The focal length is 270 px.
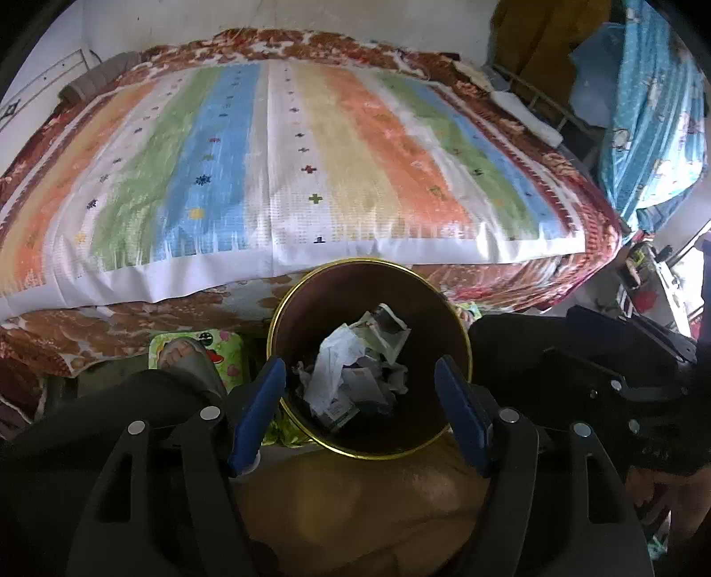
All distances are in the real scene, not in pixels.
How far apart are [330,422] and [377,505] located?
16.8cm

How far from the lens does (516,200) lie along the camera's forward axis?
1.529ft

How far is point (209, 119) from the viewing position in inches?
15.22

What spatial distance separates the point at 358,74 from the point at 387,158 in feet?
1.920

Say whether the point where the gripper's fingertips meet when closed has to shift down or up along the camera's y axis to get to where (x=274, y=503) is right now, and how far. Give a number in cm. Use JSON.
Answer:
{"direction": "down", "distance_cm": 21.4}

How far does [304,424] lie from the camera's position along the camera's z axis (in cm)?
24.5

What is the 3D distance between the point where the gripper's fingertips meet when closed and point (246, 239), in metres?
0.220

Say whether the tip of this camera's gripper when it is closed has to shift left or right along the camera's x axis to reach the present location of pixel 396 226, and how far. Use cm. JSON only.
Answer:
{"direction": "right", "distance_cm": 4.8}

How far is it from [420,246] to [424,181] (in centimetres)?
11.7

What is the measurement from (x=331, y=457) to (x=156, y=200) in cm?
40.7

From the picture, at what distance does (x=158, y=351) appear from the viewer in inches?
17.55

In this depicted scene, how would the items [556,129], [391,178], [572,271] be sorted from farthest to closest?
1. [556,129]
2. [572,271]
3. [391,178]

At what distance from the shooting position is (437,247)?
0.377 meters

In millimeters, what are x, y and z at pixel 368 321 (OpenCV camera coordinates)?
(13, 41, 412)

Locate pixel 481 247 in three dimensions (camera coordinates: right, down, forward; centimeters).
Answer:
(19.4, -7.4, 40.0)

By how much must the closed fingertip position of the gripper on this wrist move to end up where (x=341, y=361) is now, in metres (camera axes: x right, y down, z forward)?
(-0.029, 0.072, 0.291)

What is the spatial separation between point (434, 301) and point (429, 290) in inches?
0.63

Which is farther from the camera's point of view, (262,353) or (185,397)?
(262,353)

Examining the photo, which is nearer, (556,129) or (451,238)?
(451,238)

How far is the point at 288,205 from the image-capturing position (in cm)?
30.2

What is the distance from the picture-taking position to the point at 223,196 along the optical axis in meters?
0.289

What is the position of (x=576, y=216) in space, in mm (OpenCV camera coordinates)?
(548, -196, 510)

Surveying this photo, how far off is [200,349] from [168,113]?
0.516 metres

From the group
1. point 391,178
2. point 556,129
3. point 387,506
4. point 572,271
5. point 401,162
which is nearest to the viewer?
point 387,506

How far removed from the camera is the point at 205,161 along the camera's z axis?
31.6 centimetres

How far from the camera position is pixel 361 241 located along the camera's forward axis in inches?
13.25

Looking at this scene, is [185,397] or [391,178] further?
[391,178]
